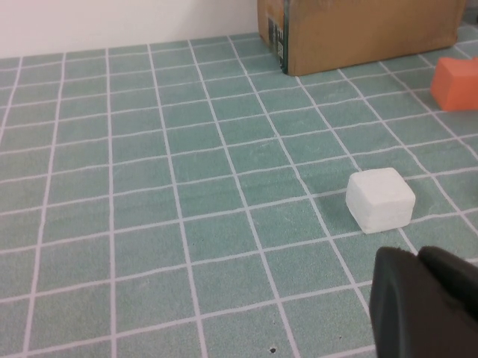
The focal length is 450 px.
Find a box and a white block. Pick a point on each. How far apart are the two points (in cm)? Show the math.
Box: pixel (358, 29), depth ~ 46.7 cm
White block: pixel (379, 198), depth ~ 30.5 cm
Offset in the image plane ~ 17.2 cm
Depth offset = 46.7 - 30.5 = 16.2 cm
Total distance = sqrt(offset in the image plane**2 + depth offset**2) = sqrt(17.2**2 + 16.2**2) = 23.6 cm
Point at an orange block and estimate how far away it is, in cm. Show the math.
Position in the image: (455, 84)
Edges: (454, 59), (454, 110)
Apparent size = 110 - 59 = 51 px
Real size ~ 4.7 cm
Depth = focal length * real size / apparent size = 450 * 4.7 / 51 = 41.5 cm
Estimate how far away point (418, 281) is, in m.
0.090
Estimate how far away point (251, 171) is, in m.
0.378
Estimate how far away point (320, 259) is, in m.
0.306
